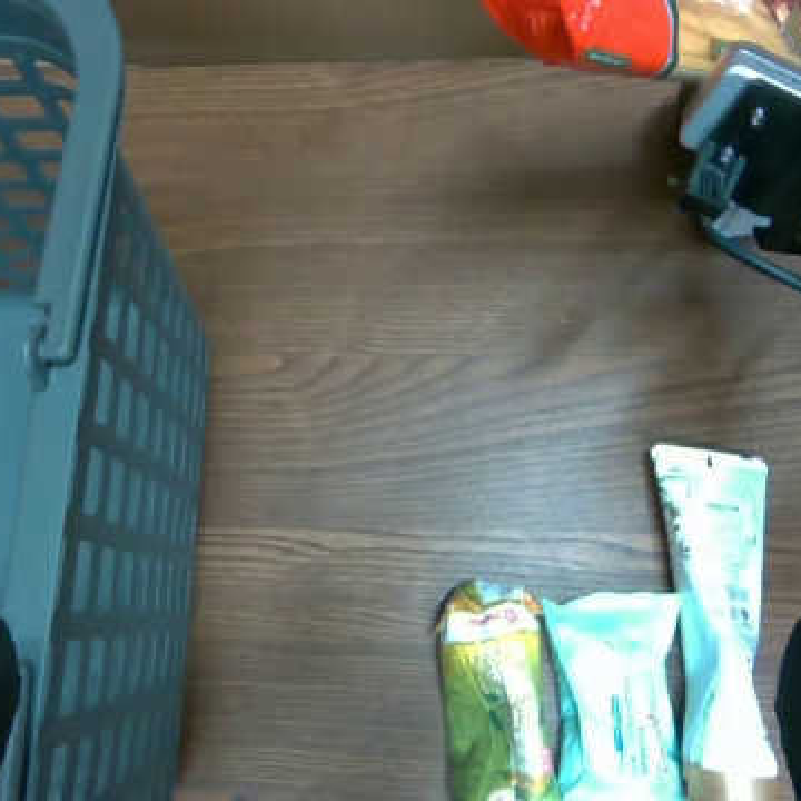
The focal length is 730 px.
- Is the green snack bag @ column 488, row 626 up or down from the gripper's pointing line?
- Down
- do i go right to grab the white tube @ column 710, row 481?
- Yes
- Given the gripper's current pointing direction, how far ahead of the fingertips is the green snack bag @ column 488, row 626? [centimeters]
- 25 centimeters
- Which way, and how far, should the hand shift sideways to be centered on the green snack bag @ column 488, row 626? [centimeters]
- Right: 6 centimeters
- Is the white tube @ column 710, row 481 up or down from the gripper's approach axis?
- Down
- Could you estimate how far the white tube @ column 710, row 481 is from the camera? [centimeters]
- 45 centimeters
